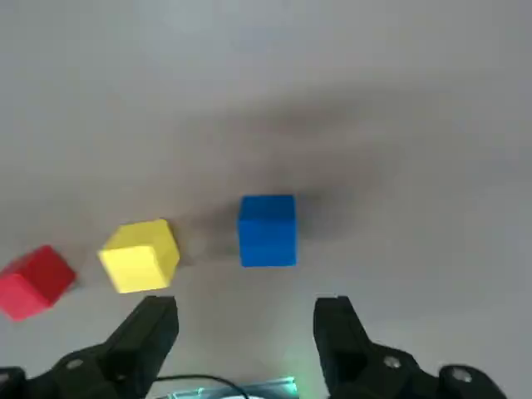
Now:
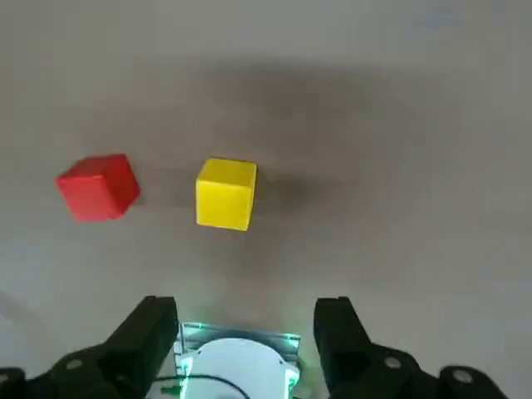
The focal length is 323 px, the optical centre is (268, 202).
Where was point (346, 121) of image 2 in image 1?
[228, 151]
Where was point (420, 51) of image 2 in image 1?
[263, 66]
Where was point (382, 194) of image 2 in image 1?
[298, 208]
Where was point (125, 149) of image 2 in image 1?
[47, 237]
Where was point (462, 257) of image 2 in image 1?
[414, 247]
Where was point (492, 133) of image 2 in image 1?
[374, 117]
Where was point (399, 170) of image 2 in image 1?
[303, 181]
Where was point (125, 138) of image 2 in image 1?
[43, 227]
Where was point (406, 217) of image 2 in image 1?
[334, 223]
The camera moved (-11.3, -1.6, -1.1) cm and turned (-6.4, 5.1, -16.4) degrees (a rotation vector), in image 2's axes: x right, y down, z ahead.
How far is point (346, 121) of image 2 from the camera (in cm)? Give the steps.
In image 1: (228, 151)
Lens distortion: small
Without the rotation = (228, 151) rotated by (6.4, -5.1, 16.4) degrees = (219, 99)
Disparity in x = 219 − 346 = -127 px
Pixels from centre = 219 − 268 = -49 px
Depth = (focal length × move right − pixels from centre × move ahead) / disparity = (323 × (-11.3) − (-49) × (-1.1)) / (-127) = (-3649.9 − 53.9) / (-127) = -3703.8 / (-127) = 29.2 cm
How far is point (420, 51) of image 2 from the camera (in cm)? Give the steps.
In image 1: (263, 66)
Lens distortion: small
Without the rotation = (263, 66) rotated by (6.4, -5.1, 16.4) degrees = (280, 22)
Disparity in x = 280 − 420 = -140 px
Pixels from centre = 280 − 268 = 12 px
Depth = (focal length × move right − pixels from centre × move ahead) / disparity = (323 × (-11.3) − 12 × (-1.1)) / (-140) = (-3649.9 − (-13.2)) / (-140) = -3636.7 / (-140) = 26.0 cm
